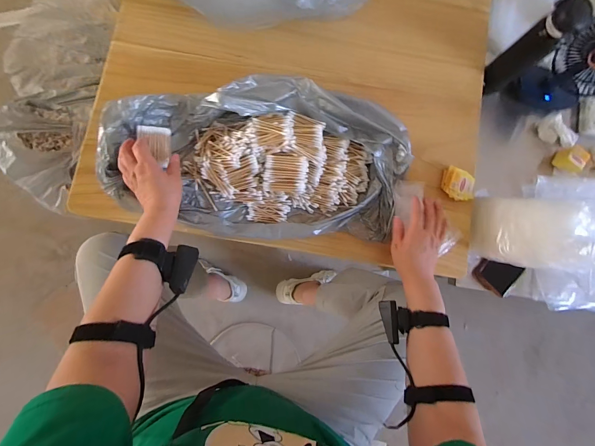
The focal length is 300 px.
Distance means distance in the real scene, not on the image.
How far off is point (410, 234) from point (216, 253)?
0.720 meters

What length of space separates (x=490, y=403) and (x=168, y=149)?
4.828ft

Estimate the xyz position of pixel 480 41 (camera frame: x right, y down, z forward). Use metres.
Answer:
(0.405, -0.400, 0.655)

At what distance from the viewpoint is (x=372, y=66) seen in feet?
2.172

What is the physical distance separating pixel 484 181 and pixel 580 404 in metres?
1.151

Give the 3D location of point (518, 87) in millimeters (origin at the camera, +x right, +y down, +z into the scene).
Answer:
(533, -327, 715)

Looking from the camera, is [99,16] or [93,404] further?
[99,16]

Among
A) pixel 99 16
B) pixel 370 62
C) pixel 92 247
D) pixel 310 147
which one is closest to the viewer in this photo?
pixel 310 147

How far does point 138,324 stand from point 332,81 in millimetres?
587

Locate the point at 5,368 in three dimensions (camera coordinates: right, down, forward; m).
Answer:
(-1.215, 0.606, 1.235)

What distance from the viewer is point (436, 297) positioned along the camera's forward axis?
50.5 cm

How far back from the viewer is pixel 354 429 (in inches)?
19.94

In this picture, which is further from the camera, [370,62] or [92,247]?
[370,62]

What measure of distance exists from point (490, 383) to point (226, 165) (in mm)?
1334

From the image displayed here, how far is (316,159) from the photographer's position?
0.545 meters

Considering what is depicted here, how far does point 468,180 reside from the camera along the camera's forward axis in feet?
2.012

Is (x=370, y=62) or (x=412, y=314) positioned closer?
(x=412, y=314)

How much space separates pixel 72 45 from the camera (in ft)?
3.118

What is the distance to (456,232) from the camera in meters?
0.612

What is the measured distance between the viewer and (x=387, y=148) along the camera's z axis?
0.563m

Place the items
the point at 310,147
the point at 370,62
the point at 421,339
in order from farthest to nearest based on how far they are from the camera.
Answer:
the point at 370,62
the point at 310,147
the point at 421,339

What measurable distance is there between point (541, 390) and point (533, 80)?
3.927ft

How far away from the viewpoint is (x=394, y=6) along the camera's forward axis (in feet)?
2.154
